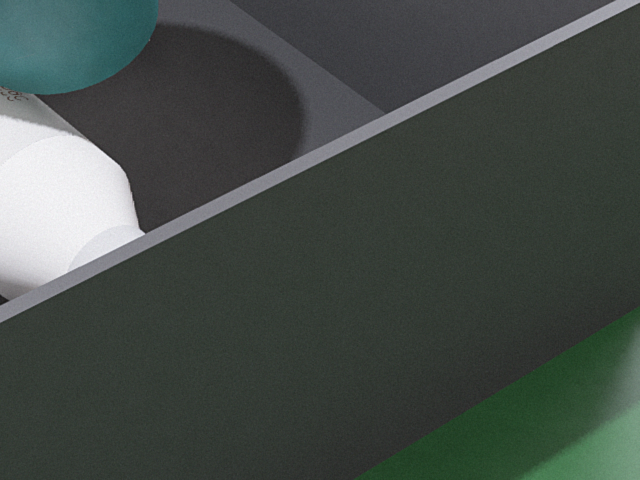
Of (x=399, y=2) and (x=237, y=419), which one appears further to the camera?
(x=399, y=2)

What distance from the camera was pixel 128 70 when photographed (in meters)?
0.729

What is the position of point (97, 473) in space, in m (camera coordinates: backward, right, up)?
(-0.514, -0.053, -0.055)

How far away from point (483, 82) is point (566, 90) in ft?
0.119

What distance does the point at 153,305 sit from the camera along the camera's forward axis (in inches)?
19.44

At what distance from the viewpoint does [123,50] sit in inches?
24.79

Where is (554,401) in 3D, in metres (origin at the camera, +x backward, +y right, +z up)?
(-0.621, 0.067, -0.046)

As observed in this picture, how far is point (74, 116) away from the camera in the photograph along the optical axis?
2.325ft

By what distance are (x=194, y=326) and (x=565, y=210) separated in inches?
5.22

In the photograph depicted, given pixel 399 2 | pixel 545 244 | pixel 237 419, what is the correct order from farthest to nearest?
1. pixel 399 2
2. pixel 545 244
3. pixel 237 419

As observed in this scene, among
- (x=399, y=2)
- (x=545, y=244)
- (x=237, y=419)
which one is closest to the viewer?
(x=237, y=419)

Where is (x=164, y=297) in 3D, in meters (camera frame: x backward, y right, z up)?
(-0.495, -0.036, -0.013)

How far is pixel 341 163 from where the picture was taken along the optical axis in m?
0.513

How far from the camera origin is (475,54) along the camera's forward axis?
2.186ft

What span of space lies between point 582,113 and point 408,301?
6.8cm

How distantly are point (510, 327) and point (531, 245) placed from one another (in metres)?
0.028

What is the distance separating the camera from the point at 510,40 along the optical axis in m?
0.650

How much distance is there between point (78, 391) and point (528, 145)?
0.143 metres

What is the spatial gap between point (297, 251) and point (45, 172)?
0.377ft

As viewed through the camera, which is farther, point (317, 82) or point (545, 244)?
point (317, 82)

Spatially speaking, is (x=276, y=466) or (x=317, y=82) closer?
(x=276, y=466)

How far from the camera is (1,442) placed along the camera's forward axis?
0.483 metres

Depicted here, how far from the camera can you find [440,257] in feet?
1.852
